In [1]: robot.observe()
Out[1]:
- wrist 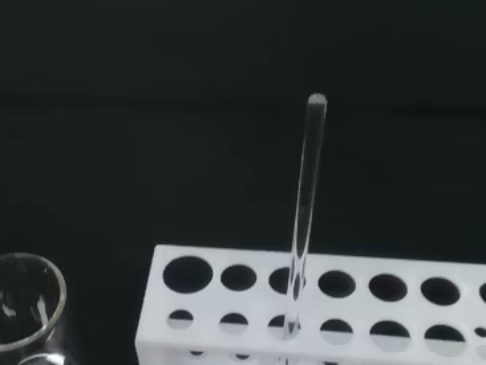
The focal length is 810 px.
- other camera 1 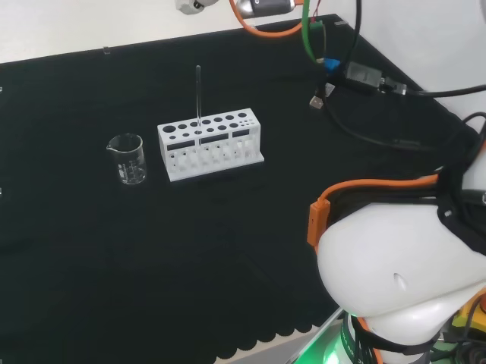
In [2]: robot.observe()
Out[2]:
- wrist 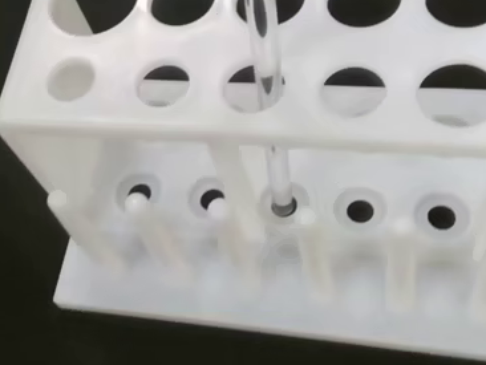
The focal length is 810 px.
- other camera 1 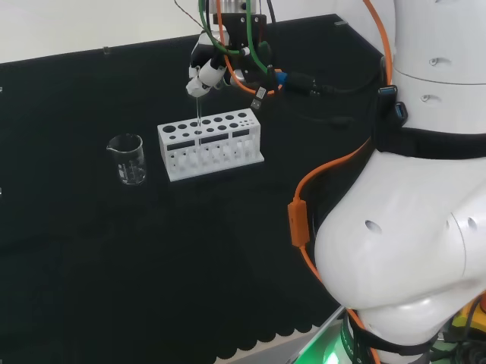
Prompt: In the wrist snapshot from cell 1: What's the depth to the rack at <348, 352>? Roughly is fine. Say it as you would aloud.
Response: forty-four centimetres

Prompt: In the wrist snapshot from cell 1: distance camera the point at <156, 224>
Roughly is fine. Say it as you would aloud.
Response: sixty-three centimetres

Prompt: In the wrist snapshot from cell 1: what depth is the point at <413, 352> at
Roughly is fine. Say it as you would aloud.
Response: forty-four centimetres

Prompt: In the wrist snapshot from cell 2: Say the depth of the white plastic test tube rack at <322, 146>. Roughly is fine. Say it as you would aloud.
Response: twenty-three centimetres

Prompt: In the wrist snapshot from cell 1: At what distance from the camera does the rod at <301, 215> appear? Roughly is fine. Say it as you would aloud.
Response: thirty-nine centimetres

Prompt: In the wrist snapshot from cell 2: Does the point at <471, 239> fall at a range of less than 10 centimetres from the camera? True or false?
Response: false

